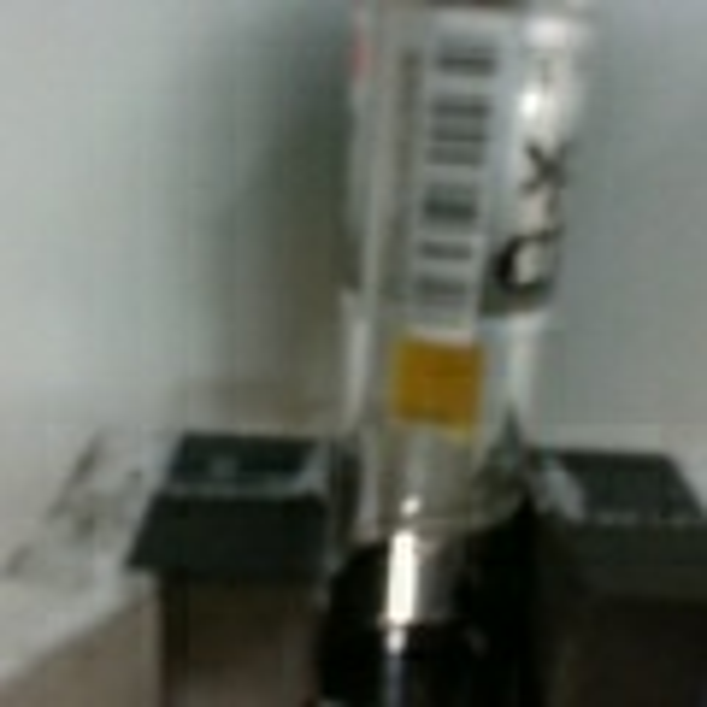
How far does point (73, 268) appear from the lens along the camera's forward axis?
0.222ft

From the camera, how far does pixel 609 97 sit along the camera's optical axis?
2.50 inches

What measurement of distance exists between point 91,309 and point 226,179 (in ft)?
0.049

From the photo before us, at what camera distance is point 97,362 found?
71 millimetres

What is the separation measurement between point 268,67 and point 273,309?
1.7 cm

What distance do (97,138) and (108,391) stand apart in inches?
0.78

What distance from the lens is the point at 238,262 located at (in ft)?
0.221

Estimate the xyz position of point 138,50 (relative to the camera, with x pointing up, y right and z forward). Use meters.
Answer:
(0.023, -0.017, 0.062)

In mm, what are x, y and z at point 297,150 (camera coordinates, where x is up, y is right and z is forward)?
(17, -6, 64)

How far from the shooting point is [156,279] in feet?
0.224

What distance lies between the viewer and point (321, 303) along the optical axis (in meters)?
0.069

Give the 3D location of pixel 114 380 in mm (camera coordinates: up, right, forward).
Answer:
(0, -21, 71)

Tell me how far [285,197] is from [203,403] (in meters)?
0.018

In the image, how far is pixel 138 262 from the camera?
0.222 ft

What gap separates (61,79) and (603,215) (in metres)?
0.040

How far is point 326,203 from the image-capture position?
0.066 metres

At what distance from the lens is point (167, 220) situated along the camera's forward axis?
0.066m
